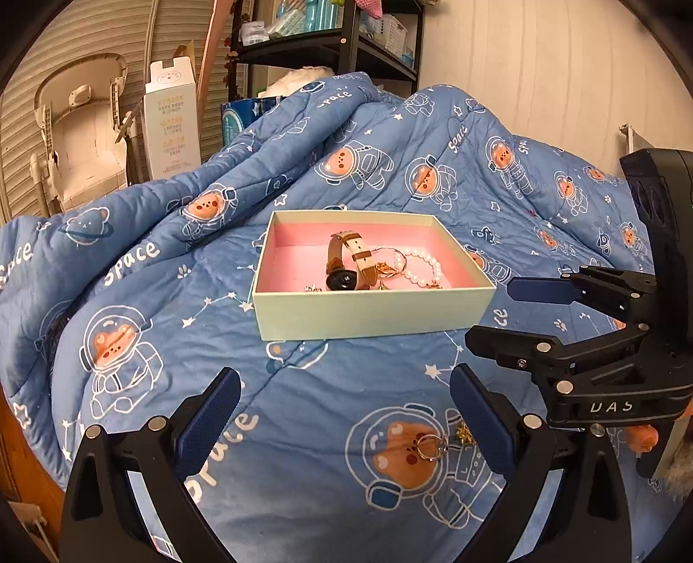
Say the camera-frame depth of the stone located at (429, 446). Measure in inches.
Roughly 5.6 inches.
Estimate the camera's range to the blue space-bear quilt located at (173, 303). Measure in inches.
8.3 inches, roughly.
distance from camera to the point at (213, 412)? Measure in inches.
Around 3.2 inches.
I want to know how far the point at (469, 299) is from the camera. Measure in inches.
Roughly 8.2 inches.
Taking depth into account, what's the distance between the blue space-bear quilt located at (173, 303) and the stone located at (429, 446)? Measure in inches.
It comes to 9.5 inches.
